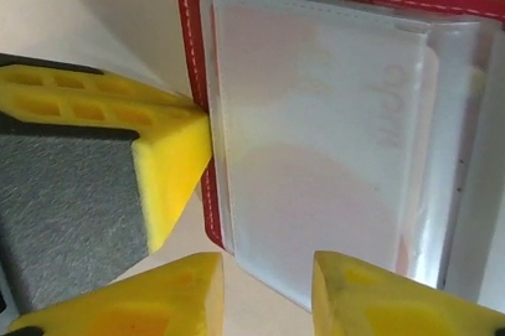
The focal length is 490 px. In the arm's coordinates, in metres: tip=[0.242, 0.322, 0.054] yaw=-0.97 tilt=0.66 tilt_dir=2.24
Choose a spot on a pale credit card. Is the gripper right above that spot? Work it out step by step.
Pale credit card: pixel (352, 126)
Where the gripper would land: (355, 187)
Error right in the picture ≈ -0.002 m
Error up in the picture ≈ 0.016 m
Picture right, in the arm's axes = (cos(yaw), sin(yaw)) = (cos(-0.97), sin(-0.97)) = (0.565, -0.825)
Picture up, in the arm's axes = (-sin(yaw), cos(yaw)) = (0.825, 0.565)
Move = error right × picture right + error up × picture up = -0.002 × (0.565, -0.825) + 0.016 × (0.825, 0.565) = (0.012, 0.011) m
Target = tip + move = (0.242, 0.322) + (0.012, 0.011) = (0.254, 0.333) m
Distance to move = √(0.012² + 0.011²) = 0.016 m
Lined up (within 0.02 m)? 0.016 < 0.02, so yes
